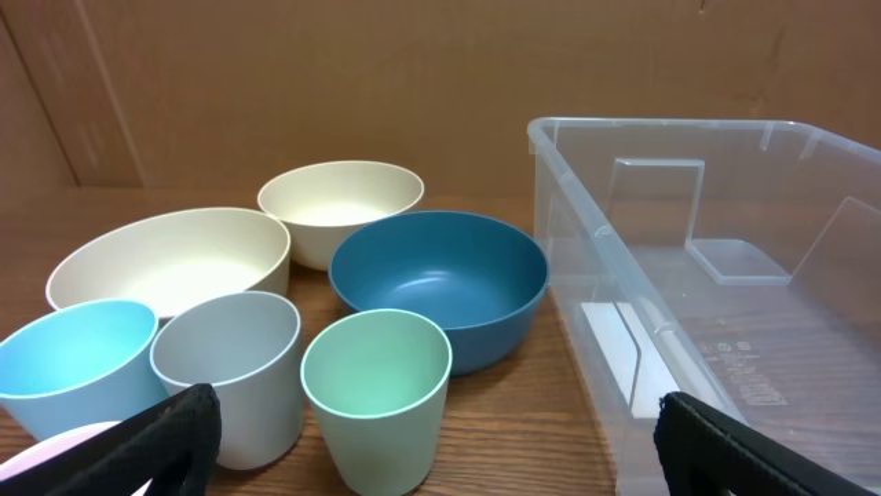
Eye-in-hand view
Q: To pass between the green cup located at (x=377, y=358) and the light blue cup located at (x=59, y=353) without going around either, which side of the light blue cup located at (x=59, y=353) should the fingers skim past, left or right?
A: right
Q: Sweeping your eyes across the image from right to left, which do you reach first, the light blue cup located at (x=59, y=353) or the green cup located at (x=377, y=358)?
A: the green cup
